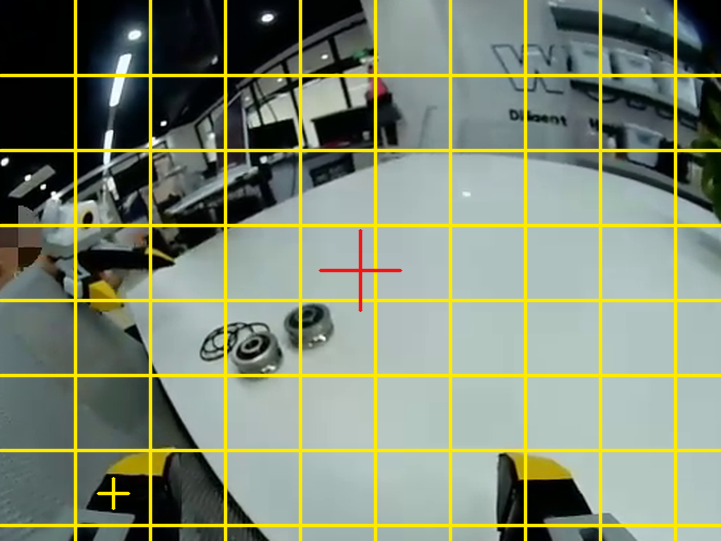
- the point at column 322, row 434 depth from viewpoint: 16 centimetres
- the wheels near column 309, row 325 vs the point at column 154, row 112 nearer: The wheels near column 309, row 325
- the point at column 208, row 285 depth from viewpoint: 40 centimetres
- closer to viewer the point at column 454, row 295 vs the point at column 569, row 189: The point at column 454, row 295
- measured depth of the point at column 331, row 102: 346 centimetres
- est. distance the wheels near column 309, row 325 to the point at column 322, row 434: 10 centimetres
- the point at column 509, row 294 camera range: 25 centimetres
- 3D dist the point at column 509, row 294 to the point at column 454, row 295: 5 centimetres
